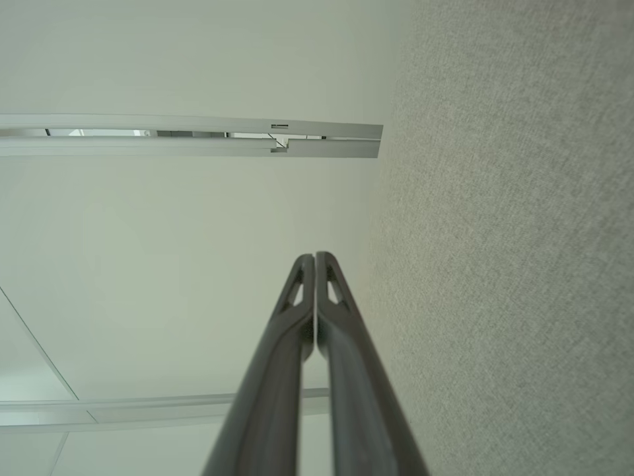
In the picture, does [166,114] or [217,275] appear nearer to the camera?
[166,114]

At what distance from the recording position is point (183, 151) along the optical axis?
683 millimetres

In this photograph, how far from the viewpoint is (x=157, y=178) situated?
2.328 feet

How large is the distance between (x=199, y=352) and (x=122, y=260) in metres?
0.420

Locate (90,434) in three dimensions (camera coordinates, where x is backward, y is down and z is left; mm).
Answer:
(-1115, 709, 819)

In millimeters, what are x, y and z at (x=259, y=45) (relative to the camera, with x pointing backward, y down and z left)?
(-587, -354, 105)

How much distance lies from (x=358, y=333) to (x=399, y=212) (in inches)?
10.34

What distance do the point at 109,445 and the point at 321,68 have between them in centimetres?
137.1

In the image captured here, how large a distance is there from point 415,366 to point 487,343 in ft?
0.330

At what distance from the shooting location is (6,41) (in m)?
0.534

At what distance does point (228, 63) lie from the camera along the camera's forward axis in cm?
60.1

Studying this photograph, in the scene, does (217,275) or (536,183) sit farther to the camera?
(217,275)

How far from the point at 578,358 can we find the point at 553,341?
0.013 meters

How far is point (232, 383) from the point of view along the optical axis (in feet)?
3.851

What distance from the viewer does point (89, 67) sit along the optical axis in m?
0.577

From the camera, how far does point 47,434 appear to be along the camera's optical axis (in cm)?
108.7

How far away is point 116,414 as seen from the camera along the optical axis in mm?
1146

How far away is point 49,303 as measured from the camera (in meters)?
0.879

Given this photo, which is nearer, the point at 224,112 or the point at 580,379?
the point at 580,379

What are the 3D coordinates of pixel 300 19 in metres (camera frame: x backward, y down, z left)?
(-0.570, -0.389, 0.029)

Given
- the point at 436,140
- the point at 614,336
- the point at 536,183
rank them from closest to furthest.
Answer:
1. the point at 614,336
2. the point at 536,183
3. the point at 436,140

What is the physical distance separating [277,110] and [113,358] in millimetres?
958

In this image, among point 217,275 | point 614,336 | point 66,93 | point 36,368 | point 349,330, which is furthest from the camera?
point 36,368
